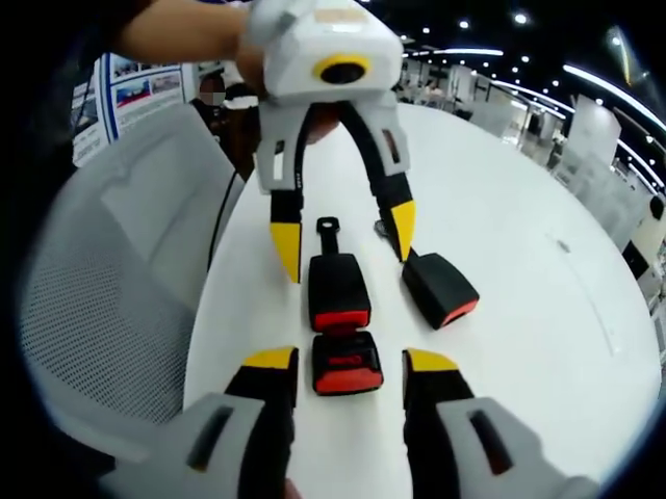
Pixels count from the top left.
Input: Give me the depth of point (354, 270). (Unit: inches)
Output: Roughly 7.5 inches from the viewpoint.
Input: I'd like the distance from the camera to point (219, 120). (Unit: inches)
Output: Maybe 53.5 inches.
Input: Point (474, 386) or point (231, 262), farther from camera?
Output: My answer is point (231, 262).
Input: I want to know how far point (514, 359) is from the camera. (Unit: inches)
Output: Maybe 5.9 inches.
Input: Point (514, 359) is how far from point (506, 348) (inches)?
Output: Looks like 0.6 inches.
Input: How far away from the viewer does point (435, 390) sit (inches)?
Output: That's 2.6 inches.
